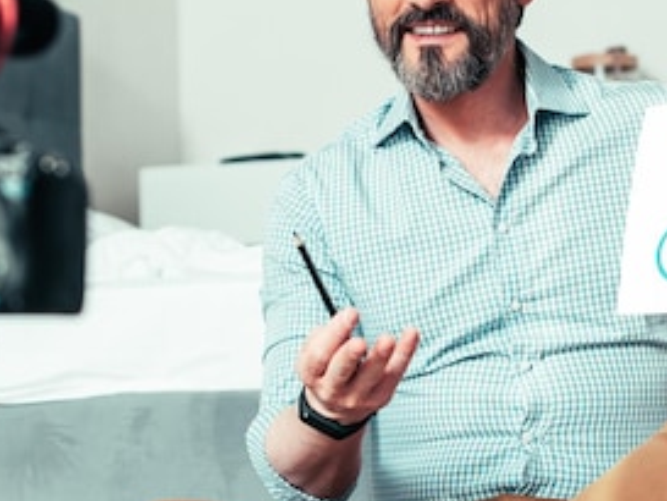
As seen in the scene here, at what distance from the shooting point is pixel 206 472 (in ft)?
7.50

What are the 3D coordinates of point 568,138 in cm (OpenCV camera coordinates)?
(24, -11, 188)

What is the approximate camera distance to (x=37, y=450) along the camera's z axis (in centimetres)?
238

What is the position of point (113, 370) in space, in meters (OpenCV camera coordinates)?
(-0.28, 0.15, 2.38)

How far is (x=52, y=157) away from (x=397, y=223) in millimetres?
1211

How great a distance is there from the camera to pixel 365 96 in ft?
14.8

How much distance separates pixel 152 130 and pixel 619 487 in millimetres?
3171

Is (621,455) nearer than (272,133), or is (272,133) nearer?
(621,455)

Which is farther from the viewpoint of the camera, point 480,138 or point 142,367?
point 142,367

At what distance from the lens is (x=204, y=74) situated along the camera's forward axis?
4.71 meters

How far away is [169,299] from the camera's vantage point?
2357mm

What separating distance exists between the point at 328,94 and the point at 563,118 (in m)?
2.68

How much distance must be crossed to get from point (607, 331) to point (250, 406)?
62 centimetres

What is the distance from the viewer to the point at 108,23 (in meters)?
4.42

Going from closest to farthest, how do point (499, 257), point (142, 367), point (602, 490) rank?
point (602, 490) → point (499, 257) → point (142, 367)

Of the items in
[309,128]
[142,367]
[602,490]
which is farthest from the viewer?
[309,128]

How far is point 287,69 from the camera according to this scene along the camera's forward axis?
15.1 ft

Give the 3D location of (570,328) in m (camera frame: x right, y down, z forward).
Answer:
(0.23, 0.08, 1.80)

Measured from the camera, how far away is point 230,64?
4679 mm

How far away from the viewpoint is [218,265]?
8.66 feet

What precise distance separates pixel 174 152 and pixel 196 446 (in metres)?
2.46

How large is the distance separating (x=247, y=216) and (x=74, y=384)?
1719 mm

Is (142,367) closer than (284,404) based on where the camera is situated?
No
